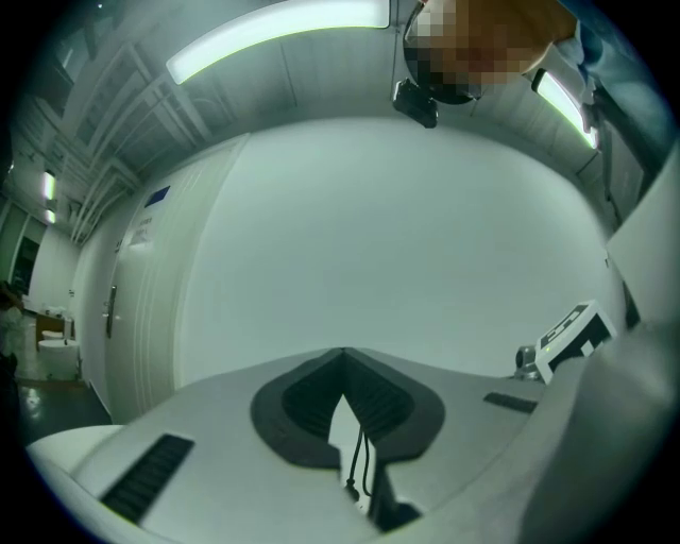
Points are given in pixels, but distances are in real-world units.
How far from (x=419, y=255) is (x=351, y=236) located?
7.53 inches

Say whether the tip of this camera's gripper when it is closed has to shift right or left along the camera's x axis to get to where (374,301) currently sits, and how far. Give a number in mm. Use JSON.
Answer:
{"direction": "right", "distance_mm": 72}

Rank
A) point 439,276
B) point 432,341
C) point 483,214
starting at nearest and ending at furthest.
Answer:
point 432,341
point 439,276
point 483,214

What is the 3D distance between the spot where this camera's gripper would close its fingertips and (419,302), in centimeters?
32.0

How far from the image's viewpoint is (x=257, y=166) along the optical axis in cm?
54.8

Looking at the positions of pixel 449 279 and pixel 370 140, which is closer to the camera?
pixel 449 279

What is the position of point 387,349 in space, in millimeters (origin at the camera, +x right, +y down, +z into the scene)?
(107, 184, 344)

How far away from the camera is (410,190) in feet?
1.539

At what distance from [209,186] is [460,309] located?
102.1 centimetres

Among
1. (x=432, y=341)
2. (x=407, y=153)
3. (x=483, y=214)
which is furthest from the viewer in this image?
(x=407, y=153)

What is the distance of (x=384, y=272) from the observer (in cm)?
39.7

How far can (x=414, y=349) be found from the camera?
0.339 m

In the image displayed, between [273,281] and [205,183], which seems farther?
[205,183]

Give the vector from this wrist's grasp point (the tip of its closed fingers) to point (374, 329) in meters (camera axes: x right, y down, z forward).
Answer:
(0.070, 0.087, 0.249)

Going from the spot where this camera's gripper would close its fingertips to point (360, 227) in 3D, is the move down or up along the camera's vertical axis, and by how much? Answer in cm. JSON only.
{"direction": "up", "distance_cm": 17.2}

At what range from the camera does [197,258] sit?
437 millimetres

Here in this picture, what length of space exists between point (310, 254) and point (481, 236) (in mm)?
535

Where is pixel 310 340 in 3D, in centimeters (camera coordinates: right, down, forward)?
(-7.2, 16.7, 35.8)

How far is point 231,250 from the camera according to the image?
0.439 meters

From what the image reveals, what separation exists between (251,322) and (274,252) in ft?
0.655

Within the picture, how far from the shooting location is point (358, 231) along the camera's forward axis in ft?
1.424

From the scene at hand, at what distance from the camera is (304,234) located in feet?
1.443

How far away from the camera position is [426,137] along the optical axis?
56.5 cm

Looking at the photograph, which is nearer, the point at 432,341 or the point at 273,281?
the point at 432,341

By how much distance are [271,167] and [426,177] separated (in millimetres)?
585

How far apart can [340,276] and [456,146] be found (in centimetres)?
83.4

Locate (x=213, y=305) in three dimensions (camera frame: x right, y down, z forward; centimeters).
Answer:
(-37.4, 10.3, 39.0)
